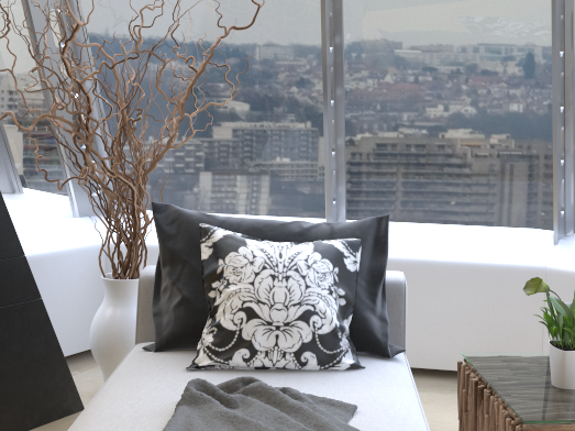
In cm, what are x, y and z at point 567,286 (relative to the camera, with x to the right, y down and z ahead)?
(141, 36, 485)

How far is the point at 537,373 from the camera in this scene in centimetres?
372

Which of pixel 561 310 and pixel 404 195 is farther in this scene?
pixel 404 195

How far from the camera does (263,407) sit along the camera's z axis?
118 inches

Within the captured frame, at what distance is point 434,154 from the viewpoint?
5.40 metres

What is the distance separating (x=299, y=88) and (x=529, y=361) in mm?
2193

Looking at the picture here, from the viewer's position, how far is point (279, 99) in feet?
17.9

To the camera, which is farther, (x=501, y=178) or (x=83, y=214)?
(x=83, y=214)

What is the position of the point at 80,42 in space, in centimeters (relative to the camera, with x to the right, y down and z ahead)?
(-116, -98, 556)

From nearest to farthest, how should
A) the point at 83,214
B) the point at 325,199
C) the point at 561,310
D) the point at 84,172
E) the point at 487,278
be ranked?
1. the point at 561,310
2. the point at 84,172
3. the point at 487,278
4. the point at 325,199
5. the point at 83,214

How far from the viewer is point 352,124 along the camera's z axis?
543cm

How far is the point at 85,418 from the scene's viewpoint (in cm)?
314

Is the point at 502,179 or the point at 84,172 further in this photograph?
the point at 502,179

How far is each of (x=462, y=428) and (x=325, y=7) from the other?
2220 millimetres

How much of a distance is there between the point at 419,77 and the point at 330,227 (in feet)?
5.00

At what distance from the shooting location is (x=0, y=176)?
17.2 feet

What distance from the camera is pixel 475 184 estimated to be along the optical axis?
5.41 meters

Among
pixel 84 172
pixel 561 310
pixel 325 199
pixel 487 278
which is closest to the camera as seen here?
pixel 561 310

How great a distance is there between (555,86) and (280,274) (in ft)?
6.50

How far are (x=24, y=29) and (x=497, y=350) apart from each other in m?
3.03

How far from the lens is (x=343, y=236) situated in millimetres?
4008

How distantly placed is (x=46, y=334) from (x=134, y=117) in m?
1.76

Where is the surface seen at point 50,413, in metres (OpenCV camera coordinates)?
(-1.04, 0.87, 4.38)
